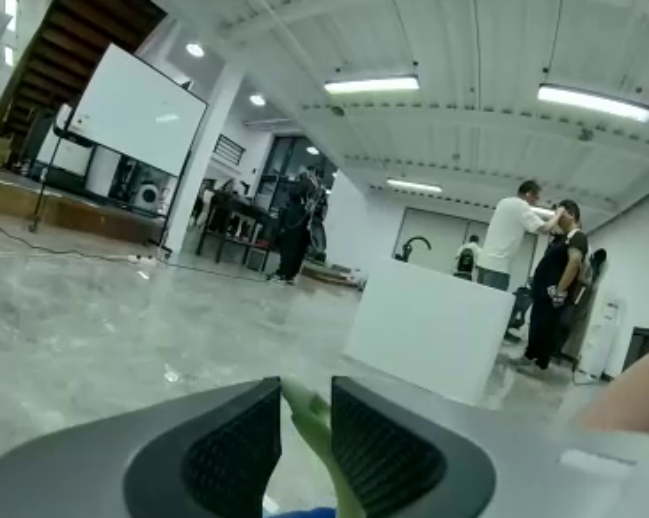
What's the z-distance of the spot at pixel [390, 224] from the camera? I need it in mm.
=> Depth: 5614 millimeters.
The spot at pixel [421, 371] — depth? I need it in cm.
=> Close to 121.2 centimeters.
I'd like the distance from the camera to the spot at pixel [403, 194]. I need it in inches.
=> Looks like 226.9 inches.
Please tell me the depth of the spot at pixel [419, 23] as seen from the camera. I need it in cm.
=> It's about 196.8 centimeters away.
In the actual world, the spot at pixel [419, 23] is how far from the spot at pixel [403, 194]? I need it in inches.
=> Somewhere around 155.9 inches.
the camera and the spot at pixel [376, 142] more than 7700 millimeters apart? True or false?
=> False
